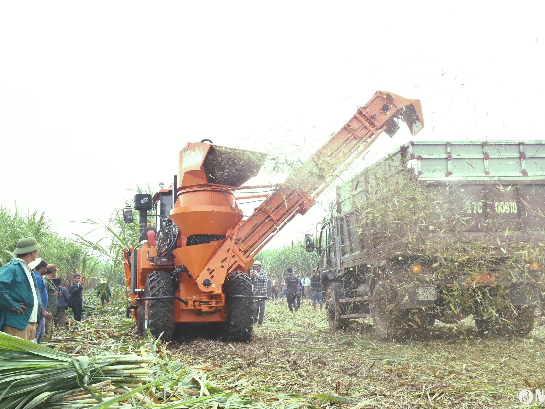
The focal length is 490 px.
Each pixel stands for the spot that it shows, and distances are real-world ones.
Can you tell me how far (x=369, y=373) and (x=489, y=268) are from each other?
230 centimetres

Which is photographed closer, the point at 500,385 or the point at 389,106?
the point at 500,385

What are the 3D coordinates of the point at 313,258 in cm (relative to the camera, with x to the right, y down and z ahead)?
(210, 277, 2519)

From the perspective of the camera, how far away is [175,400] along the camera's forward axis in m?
3.49

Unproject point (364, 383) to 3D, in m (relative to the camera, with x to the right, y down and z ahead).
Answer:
(0.89, 1.73, 4.76)

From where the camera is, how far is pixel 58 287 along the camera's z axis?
10.4m

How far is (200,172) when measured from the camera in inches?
296

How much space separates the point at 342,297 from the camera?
31.3 feet

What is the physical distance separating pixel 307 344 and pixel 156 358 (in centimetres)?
313

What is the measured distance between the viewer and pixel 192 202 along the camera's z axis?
7541 millimetres

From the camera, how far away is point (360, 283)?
29.5ft

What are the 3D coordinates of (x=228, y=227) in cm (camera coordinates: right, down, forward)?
(-68, 35, 770)

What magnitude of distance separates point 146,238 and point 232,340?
9.36 feet

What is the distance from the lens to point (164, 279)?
24.6 feet

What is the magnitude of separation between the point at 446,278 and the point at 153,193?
949cm

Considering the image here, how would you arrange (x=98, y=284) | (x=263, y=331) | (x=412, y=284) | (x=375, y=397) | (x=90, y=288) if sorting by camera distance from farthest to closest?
1. (x=90, y=288)
2. (x=98, y=284)
3. (x=263, y=331)
4. (x=412, y=284)
5. (x=375, y=397)

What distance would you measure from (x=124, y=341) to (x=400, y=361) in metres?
4.19

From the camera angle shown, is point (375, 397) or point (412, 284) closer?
point (375, 397)

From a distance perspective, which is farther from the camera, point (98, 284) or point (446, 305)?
point (98, 284)

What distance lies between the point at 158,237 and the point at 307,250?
309 centimetres

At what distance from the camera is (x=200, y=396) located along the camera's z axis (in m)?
3.56

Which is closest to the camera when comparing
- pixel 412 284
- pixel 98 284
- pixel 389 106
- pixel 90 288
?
pixel 412 284

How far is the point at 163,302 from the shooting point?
23.9ft
